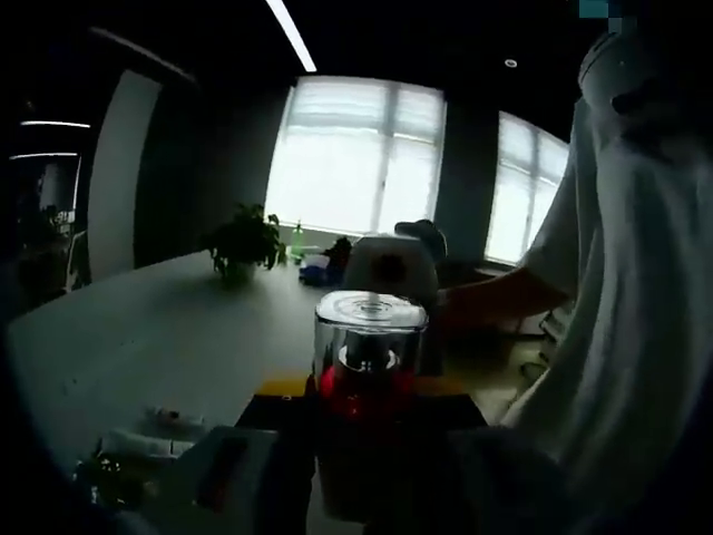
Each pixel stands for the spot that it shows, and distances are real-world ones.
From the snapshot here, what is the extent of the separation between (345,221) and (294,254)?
3.370 feet

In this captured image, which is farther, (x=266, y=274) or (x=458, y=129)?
(x=458, y=129)

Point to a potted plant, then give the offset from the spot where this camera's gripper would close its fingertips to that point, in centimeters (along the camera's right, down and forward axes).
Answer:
[240,244], offset (-49.1, -14.1, 74.3)

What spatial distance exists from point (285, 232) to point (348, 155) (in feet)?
3.431

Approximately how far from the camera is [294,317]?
731mm

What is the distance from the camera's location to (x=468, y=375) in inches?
63.89

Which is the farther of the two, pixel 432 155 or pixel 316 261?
pixel 432 155

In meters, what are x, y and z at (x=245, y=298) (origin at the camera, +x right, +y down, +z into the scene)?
(-0.428, 0.115, 0.794)

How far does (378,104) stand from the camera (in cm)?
212.5

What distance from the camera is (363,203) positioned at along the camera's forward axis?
237.4 centimetres

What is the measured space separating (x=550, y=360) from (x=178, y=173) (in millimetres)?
4981

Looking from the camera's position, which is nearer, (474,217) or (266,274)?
(266,274)

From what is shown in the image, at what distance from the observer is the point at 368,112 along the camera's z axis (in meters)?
2.153

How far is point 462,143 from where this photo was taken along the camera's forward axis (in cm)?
210.1

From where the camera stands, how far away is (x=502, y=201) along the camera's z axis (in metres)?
2.216

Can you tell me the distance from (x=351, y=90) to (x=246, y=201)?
171.7 centimetres

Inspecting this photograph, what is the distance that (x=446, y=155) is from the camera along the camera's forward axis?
2.148 meters

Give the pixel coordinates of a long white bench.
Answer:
(145, 324)

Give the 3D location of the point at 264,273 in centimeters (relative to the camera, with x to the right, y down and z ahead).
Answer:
(-48.5, 3.4, 111.3)
